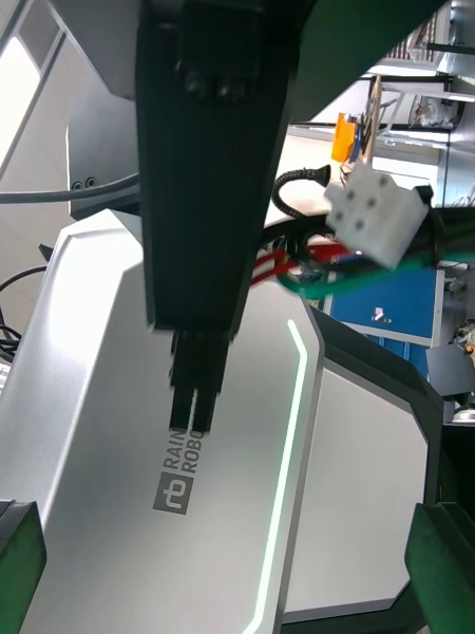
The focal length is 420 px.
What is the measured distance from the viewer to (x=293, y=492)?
0.221m

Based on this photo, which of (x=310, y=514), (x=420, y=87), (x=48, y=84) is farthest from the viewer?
(x=420, y=87)

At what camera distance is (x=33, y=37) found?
240.7 centimetres

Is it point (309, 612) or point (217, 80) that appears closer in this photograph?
point (217, 80)

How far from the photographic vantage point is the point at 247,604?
19.7 cm

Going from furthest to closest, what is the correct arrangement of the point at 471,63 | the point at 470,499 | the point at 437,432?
the point at 471,63, the point at 470,499, the point at 437,432

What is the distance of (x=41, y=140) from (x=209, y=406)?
305.4cm

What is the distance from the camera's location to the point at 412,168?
11.750 feet

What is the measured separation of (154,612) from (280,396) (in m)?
0.114

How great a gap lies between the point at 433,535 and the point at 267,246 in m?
0.071

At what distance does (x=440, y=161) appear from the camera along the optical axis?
3.331 metres

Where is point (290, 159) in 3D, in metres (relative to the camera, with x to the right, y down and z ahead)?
(0.465, -1.379, 3.614)

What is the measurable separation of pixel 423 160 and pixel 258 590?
154.21 inches

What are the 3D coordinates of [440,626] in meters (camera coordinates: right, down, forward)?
(0.040, 0.062, 0.083)

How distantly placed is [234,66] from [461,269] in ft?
9.344

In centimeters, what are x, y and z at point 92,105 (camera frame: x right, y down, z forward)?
(-11.1, -16.2, 31.1)

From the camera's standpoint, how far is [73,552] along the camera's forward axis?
17.6cm

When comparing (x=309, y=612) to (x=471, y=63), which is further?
(x=471, y=63)

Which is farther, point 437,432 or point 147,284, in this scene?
point 437,432

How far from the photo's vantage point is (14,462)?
191mm

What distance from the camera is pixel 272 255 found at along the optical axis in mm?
95

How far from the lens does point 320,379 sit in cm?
24.5

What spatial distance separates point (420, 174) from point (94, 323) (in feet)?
12.843
